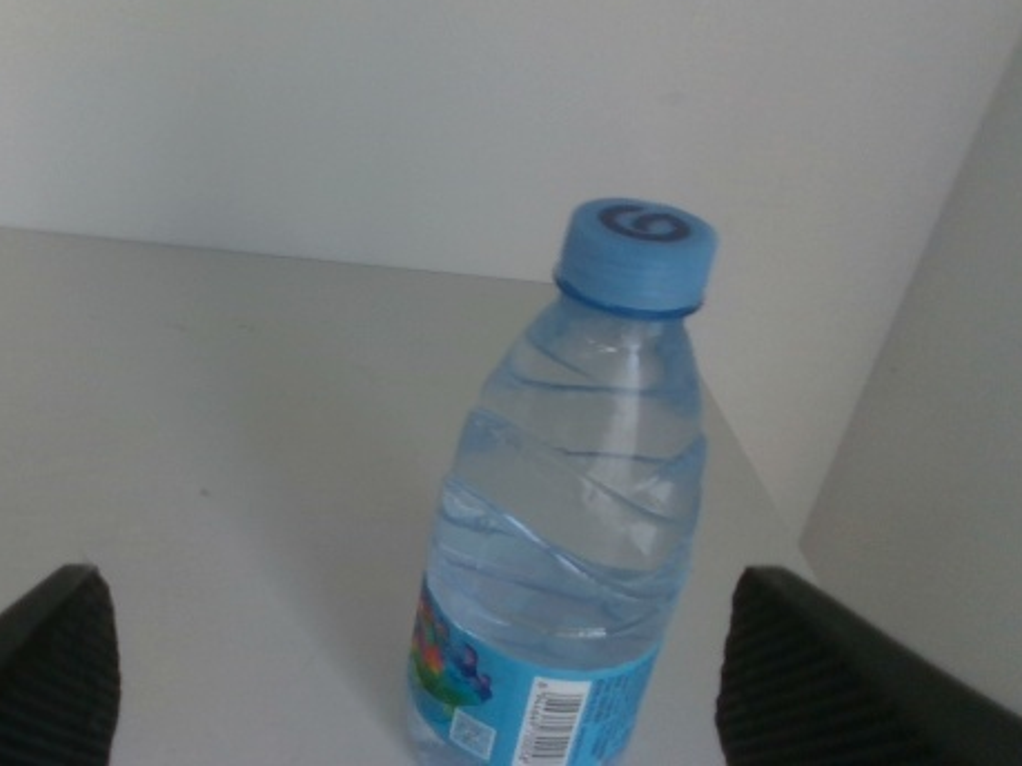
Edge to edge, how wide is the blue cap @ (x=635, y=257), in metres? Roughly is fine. My estimate is 0.03 metres.
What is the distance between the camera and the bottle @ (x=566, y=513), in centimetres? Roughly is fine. Around 24 centimetres.
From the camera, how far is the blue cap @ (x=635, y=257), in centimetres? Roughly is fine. Estimated at 21 centimetres.
